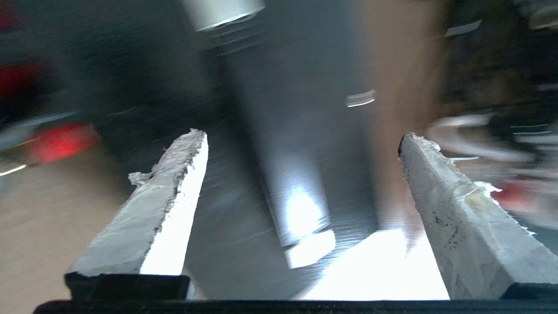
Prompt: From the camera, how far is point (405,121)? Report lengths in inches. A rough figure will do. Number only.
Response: 17

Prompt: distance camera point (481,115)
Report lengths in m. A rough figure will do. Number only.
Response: 0.46

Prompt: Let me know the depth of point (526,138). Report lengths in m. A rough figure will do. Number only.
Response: 0.41

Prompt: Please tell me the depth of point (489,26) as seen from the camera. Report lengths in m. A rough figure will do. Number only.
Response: 0.43

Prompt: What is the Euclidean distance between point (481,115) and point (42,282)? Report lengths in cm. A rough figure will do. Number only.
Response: 62

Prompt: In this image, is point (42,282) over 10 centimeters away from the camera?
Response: yes

